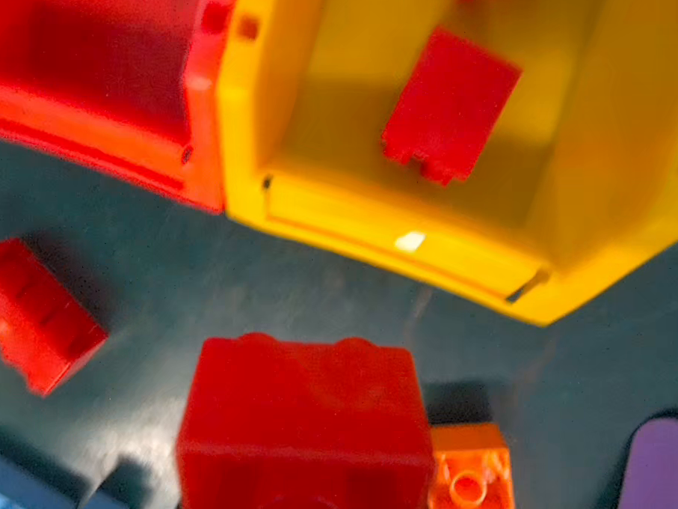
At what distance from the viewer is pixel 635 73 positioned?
0.520 ft

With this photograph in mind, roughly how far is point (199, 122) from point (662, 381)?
20.0cm

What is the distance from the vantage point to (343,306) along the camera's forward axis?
220mm

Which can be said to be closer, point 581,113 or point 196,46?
point 196,46

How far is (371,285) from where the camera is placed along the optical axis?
21.7cm

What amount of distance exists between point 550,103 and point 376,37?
0.226ft

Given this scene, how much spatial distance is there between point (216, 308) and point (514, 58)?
0.15m

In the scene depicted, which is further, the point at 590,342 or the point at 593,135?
the point at 590,342

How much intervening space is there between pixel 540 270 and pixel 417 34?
0.09 m

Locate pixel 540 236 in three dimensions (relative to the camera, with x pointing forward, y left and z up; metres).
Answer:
(0.189, -0.070, 0.007)

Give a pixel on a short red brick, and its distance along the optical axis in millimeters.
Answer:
(448, 105), 169 millimeters

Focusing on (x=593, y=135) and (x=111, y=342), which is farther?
(x=111, y=342)

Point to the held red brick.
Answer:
(300,430)

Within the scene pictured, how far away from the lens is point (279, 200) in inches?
6.69

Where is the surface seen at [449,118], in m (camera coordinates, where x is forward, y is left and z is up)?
(0.170, -0.035, 0.042)

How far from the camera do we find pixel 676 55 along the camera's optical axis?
0.463ft

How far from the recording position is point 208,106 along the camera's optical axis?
0.444 ft

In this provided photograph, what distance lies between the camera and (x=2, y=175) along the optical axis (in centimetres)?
21.7

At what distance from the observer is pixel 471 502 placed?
8.14 inches
